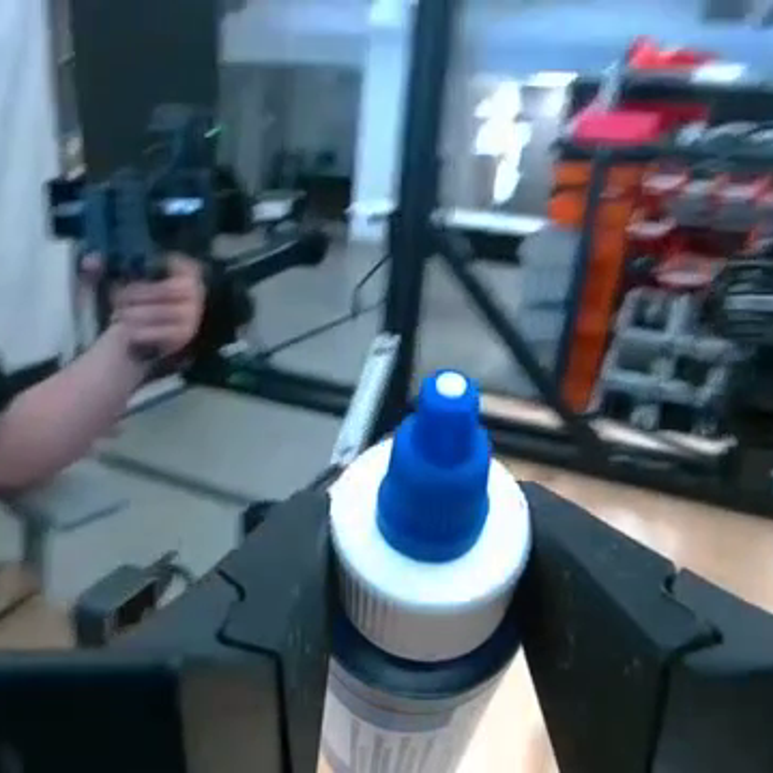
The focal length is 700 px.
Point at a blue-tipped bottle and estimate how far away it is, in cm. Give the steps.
Location: (430, 535)
Edges: (339, 570), (517, 576)
Apparent size = √((517 − 339)² + (576 − 570)²) = 178 px
Actual size ≈ 2.2 cm
Depth = focal length × actual size / apparent size = 700 × 2.2 / 178 = 8.7 cm
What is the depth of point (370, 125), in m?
4.87
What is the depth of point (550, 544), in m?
0.09
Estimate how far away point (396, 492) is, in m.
0.08
